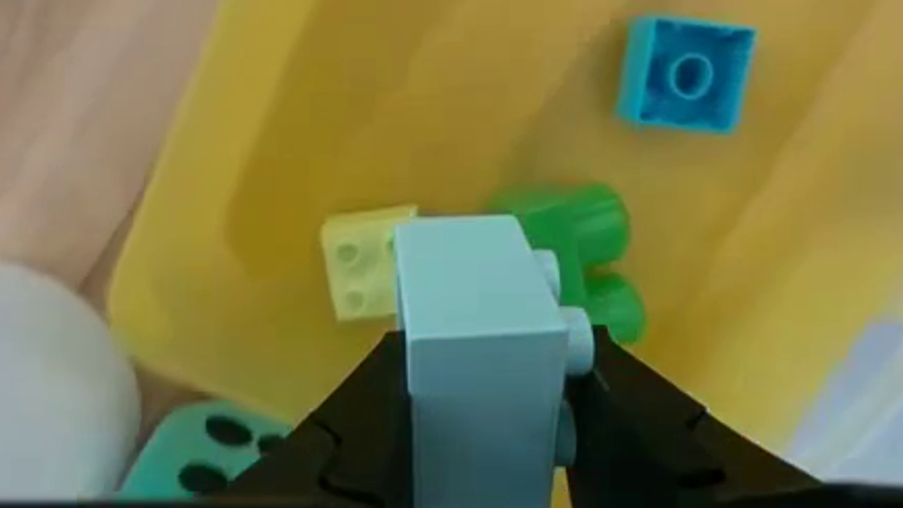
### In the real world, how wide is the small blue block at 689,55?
approximately 35 mm

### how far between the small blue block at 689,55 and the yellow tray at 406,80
approximately 89 mm

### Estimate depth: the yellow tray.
approximately 228 mm

